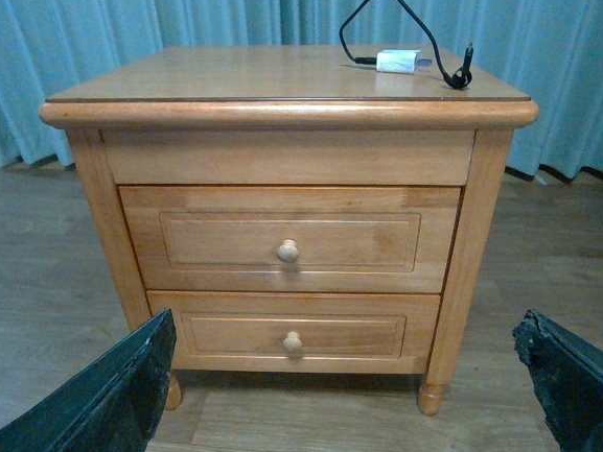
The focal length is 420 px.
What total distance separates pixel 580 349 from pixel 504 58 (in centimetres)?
127.7

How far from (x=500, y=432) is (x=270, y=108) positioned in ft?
1.872

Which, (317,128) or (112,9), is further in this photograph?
(112,9)

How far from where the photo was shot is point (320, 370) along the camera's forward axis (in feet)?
1.904

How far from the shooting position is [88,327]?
82.0cm

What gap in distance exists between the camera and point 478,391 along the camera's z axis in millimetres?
668

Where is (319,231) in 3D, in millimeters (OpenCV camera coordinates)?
(20, 6, 465)

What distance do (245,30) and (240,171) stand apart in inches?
34.06

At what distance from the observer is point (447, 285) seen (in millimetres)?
493

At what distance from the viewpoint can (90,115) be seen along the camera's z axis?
0.396 meters

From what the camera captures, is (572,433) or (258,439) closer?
(572,433)

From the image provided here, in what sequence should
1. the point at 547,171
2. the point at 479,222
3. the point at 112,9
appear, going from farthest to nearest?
1. the point at 547,171
2. the point at 112,9
3. the point at 479,222

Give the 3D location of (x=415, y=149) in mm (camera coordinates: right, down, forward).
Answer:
(112, -75, 408)

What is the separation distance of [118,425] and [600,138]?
1.560 metres

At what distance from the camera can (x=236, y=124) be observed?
39.6cm

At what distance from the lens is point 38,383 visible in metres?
0.709

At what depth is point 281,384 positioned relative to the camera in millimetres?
695

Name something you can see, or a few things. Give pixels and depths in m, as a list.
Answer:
- drawer [290,238]: 0.471 m
- white charger plug [399,62]: 0.472 m
